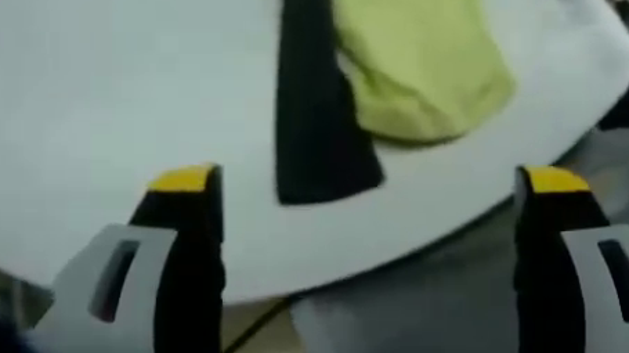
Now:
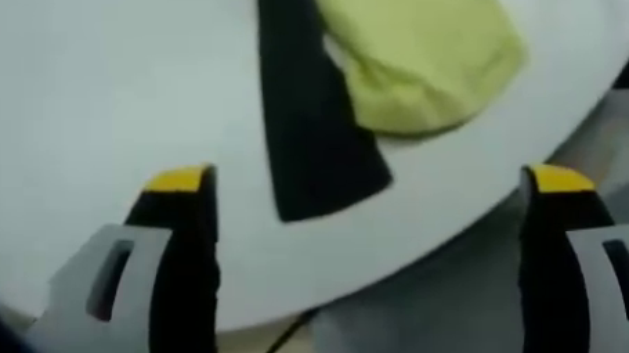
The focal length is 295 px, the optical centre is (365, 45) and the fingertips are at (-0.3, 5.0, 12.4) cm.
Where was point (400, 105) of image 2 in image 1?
[398, 113]
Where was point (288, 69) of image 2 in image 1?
[302, 74]
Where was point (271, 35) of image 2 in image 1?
[290, 43]
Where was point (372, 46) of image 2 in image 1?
[378, 61]
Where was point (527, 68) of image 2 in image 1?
[515, 99]
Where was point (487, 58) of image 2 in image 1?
[479, 86]
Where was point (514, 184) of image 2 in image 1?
[507, 191]
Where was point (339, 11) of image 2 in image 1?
[352, 30]
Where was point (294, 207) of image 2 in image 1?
[294, 192]
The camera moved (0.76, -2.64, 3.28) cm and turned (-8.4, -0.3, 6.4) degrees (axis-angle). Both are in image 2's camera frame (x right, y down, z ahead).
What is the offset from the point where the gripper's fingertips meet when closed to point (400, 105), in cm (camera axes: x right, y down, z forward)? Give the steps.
In image 1: (398, 113)
Lens distortion: small
With the camera's turn undone = (398, 113) rotated by (8.4, 0.3, -6.4) degrees = (404, 65)
Shift in y = 65 − 105 = -40 px
Pixels from centre = 65 − 45 = 20 px
Depth = (focal length × move down − pixels from centre × move ahead) ÷ shift = (295 × (-2.64) − 20 × 3.28) ÷ (-40) = (-778.8 − 65.6) ÷ (-40) = -844.4 ÷ (-40) = 21.1 cm
Right of the camera = (x − centre x) × depth ÷ focal length = (400 − 365) × 21.1 ÷ 295 = 2.5 cm
Down from the camera = (y − centre y) × depth ÷ focal length = (105 − 45) × 21.1 ÷ 295 = 4.3 cm
From the fingertips = (right, down, depth) − fingertips = (2.5, 4.3, 21.1) − (-0.3, 5.0, 12.4) = (2.8, -0.7, 8.7) cm
Would the fingertips close on that exact spot? no
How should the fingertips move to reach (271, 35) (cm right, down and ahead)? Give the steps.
In image 1: (290, 43)
Lens distortion: small
With the camera's turn undone = (290, 43) rotated by (8.4, 0.3, -6.4) degrees = (289, 8)
Shift in y = 8 − 35 = -27 px
Pixels from centre = 8 − 45 = -37 px
Depth = (focal length × move down − pixels from centre × move ahead) ÷ shift = (295 × (-2.64) − (-37) × 3.28) ÷ (-27) = (-778.8 − (-121.36)) ÷ (-27) = -657.44 ÷ (-27) = 24.3 cm
Right of the camera ≈ -8.1 cm
Down from the camera ≈ -0.9 cm
From the fingertips = (right, down, depth) − fingertips = (-8.1, -0.9, 24.3) − (-0.3, 5.0, 12.4) = (-7.8, -5.9, 11.9) cm
Would the fingertips close on that exact spot? no
